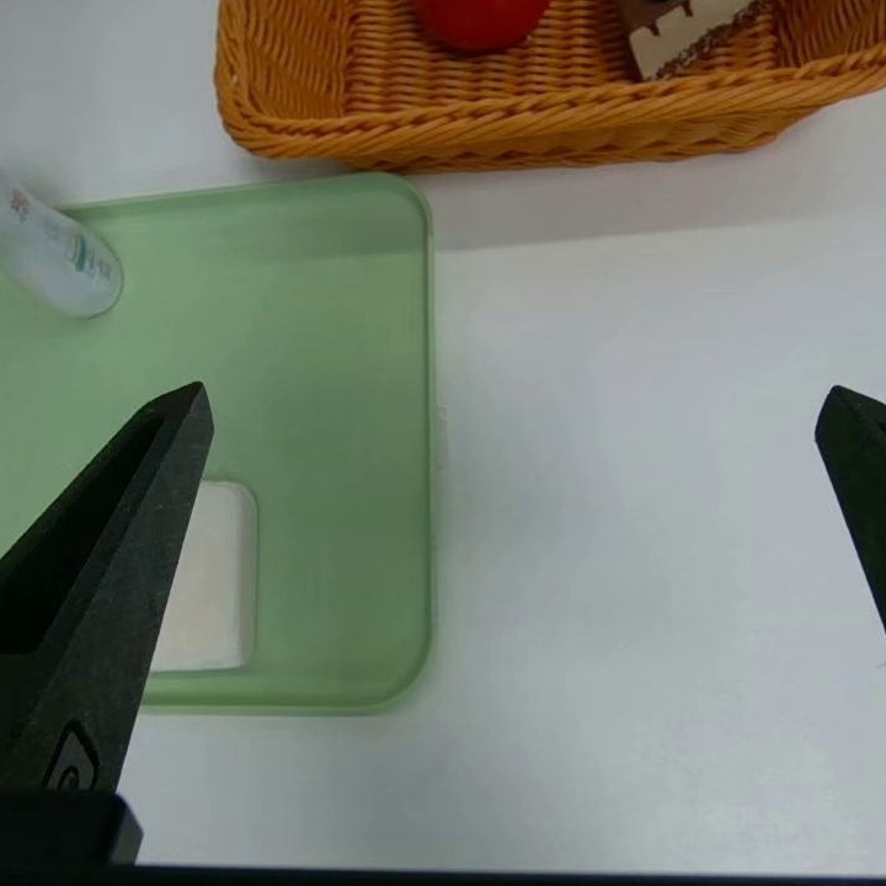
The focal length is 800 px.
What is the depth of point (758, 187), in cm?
39.4
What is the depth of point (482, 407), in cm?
38.9
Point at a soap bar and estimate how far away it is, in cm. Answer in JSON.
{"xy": [208, 619], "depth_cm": 35.7}
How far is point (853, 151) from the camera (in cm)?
39.1
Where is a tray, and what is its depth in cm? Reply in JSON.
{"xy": [273, 309], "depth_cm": 41.9}
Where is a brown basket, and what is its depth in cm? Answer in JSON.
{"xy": [340, 87], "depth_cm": 43.3}
